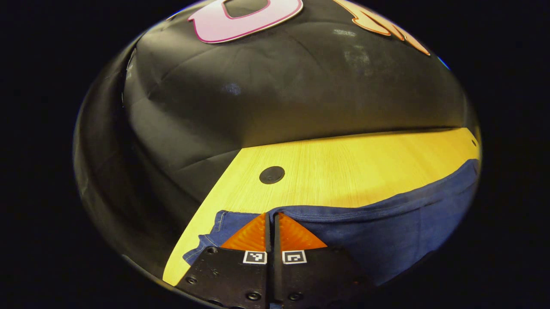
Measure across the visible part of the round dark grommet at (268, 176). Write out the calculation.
True size ≈ 5.4 cm
Edge pixels: (260, 181), (283, 169)
Apparent size = √((283 − 260)² + (181 − 169)²) = 26 px
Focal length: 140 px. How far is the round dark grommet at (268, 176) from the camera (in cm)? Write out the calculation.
Depth = focal length × true size / apparent size = 140 × 5.4 / 26 = 29.1 cm
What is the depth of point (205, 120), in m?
0.338
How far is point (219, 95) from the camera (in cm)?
28.3
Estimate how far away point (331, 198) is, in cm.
18.8
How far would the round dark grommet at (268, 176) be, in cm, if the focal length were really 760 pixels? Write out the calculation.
Depth = focal length × true size / apparent size = 760 × 5.4 / 26 = 157.8 cm
